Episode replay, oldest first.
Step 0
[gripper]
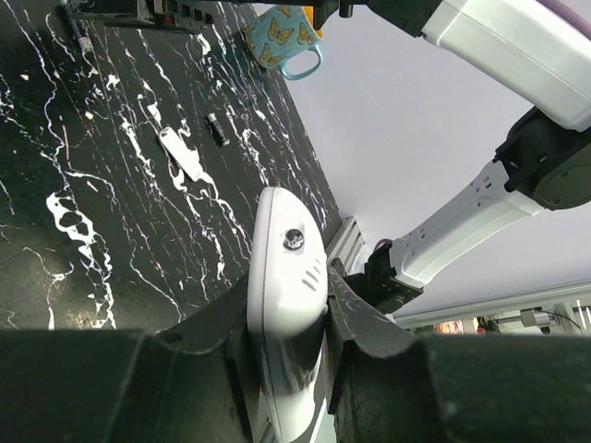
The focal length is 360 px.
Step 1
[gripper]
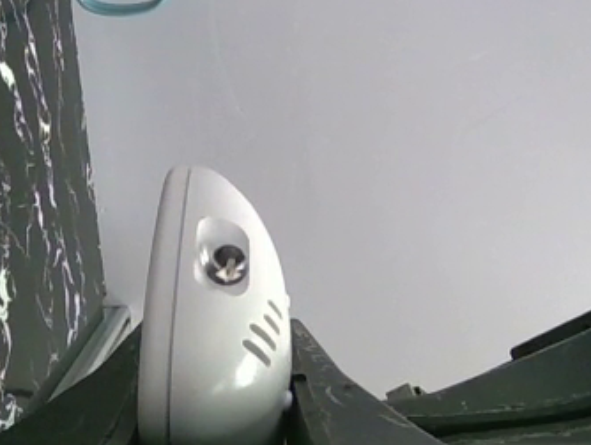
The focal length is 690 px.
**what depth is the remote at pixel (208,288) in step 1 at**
~8.6 centimeters

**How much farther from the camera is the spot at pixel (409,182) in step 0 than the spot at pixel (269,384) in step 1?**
70.7 centimeters

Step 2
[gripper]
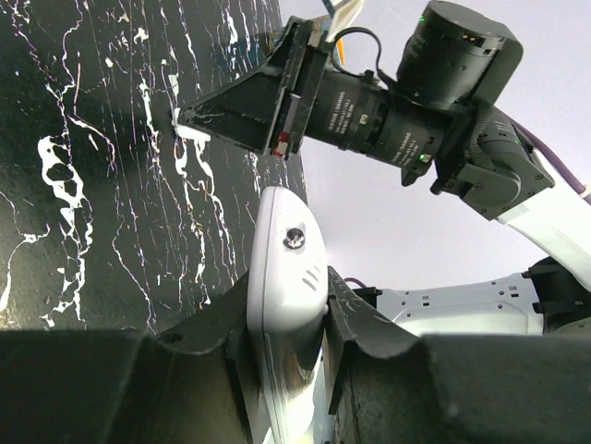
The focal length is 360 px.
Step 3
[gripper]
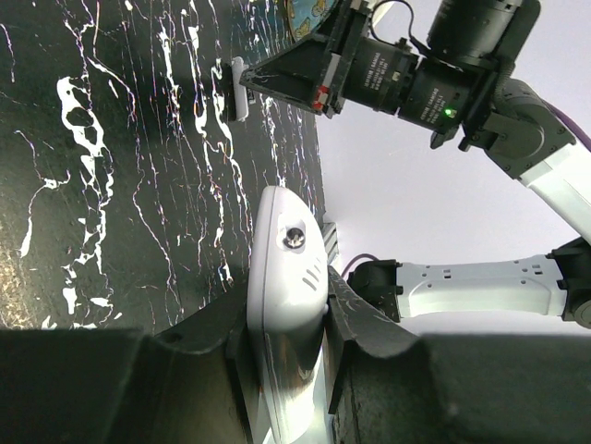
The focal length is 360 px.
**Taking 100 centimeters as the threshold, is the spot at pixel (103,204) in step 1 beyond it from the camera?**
no

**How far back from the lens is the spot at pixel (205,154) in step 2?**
~37.9 centimeters

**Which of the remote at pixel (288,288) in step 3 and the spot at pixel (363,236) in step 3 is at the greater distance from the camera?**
the spot at pixel (363,236) in step 3

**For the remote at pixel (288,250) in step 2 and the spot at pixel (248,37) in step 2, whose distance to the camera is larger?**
the spot at pixel (248,37) in step 2

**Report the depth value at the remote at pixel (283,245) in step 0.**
~9.0 centimeters

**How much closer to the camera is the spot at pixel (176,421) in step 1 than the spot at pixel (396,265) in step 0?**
42.2 centimeters

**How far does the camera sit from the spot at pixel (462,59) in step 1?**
~71.7 centimeters

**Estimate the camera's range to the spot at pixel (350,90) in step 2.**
~27.1 centimeters

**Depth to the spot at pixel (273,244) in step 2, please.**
~9.0 centimeters

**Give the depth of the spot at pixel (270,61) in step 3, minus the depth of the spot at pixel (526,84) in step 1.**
-38.7 centimeters

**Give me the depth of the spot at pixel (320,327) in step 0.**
~9.5 centimeters

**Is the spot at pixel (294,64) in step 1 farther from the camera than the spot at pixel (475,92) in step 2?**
yes

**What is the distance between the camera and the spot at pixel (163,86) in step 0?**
~39.7 centimeters

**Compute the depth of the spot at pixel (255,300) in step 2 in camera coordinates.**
~8.4 centimeters

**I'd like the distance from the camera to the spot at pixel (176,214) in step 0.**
~35.6 centimeters

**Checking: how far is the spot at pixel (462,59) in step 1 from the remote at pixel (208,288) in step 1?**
~67.8 centimeters

